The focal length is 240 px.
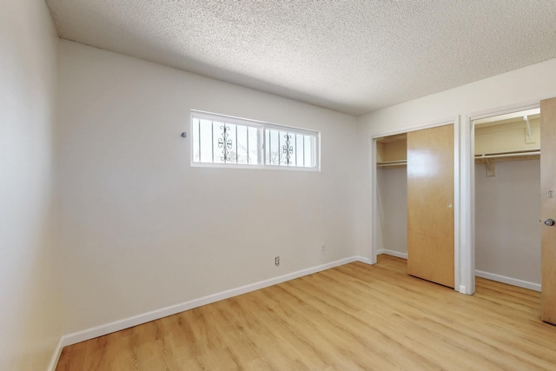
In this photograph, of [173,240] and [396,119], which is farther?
[396,119]

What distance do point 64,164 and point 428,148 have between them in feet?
13.1

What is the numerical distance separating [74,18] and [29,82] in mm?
775

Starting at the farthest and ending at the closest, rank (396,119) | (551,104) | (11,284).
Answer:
(396,119)
(551,104)
(11,284)

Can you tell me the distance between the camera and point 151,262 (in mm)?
2285

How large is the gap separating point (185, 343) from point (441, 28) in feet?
10.6

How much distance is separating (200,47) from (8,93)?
1.41 m

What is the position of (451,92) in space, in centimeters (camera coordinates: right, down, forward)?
(217, -116, 297)

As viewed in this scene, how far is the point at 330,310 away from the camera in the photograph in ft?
8.11

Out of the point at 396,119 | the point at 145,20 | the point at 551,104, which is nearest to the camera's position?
the point at 145,20

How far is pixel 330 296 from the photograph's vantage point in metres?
2.78

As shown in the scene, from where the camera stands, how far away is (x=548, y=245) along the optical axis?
2.23 m

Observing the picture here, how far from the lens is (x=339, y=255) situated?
3.89 m

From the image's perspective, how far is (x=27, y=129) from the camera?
128cm

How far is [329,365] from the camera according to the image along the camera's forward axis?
170 cm

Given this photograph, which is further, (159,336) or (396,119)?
(396,119)

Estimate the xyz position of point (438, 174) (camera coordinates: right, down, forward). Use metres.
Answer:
(2.11, -0.15, 3.12)

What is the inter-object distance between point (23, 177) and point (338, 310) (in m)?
2.67

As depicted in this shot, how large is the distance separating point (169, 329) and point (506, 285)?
13.2ft

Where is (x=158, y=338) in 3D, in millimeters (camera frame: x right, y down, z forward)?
(-1016, 1301, 2018)

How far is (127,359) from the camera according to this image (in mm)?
1775

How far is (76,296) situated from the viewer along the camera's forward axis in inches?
77.3

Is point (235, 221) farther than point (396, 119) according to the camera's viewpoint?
No
